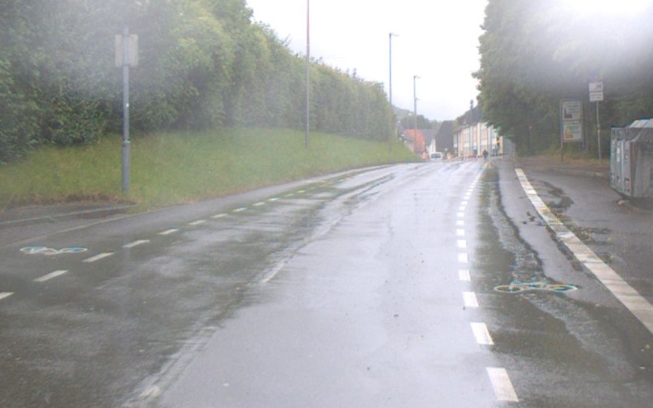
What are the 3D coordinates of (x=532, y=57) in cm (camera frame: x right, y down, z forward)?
(850, -574, 5444)

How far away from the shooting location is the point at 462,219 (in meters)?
22.4

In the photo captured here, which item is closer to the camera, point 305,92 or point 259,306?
point 259,306

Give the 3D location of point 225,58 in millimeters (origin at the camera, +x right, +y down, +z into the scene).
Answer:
(-2859, -3941, 37757)

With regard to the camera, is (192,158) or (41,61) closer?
(41,61)

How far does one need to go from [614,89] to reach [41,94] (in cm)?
2916

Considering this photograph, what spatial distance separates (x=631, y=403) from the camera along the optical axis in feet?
23.5

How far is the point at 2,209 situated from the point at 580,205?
37.0 feet

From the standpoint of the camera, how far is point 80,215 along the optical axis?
22.1 metres

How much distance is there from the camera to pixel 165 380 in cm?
805

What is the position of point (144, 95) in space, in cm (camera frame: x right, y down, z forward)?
(-434, -248, 3188)

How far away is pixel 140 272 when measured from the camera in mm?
32042

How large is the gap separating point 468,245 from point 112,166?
12009 millimetres

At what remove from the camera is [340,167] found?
51.8 m

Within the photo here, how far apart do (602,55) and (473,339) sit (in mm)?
32646

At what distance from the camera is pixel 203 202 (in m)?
26.8

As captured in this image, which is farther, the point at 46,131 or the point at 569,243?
the point at 46,131

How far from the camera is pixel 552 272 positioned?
14075 mm

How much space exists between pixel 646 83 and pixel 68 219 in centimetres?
2696

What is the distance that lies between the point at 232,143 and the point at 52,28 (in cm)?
1563

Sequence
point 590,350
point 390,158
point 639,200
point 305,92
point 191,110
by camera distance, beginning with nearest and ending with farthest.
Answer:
point 590,350, point 639,200, point 191,110, point 305,92, point 390,158

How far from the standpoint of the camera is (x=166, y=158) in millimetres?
31800

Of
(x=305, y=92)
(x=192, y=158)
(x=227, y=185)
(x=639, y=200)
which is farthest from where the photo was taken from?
(x=305, y=92)
